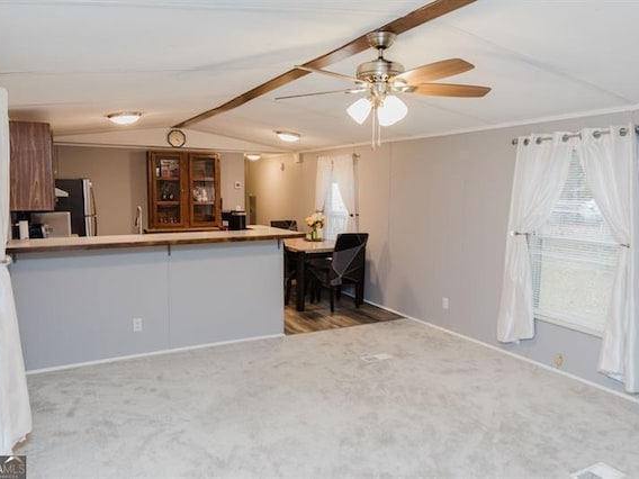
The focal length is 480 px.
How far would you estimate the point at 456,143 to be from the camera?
15.8 feet

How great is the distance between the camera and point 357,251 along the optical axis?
5800mm

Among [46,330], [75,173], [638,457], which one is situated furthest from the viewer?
[75,173]

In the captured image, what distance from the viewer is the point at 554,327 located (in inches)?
157

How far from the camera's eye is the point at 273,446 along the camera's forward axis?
9.04 feet

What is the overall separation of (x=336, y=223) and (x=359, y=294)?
132 cm

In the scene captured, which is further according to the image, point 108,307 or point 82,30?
point 108,307

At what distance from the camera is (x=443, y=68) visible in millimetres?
2180

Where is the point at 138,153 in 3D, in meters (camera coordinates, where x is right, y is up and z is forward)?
(-2.62, 1.25, 7.01)

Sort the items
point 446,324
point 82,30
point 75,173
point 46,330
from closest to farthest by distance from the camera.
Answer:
point 82,30
point 46,330
point 446,324
point 75,173

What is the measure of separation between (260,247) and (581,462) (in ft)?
10.2

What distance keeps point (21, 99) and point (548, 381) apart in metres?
4.39

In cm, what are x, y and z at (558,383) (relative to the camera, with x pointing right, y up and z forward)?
(182, -110, 370)

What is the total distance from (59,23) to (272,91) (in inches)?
86.6

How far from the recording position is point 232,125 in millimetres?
6121

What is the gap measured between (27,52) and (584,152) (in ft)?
11.8

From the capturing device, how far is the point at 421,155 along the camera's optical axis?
529 centimetres

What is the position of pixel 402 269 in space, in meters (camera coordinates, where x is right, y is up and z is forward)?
(0.97, -0.35, 5.68)

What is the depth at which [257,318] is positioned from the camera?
15.6ft

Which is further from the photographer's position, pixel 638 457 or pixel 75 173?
pixel 75 173

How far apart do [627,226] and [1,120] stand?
3725 mm

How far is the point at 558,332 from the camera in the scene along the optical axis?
12.9 feet
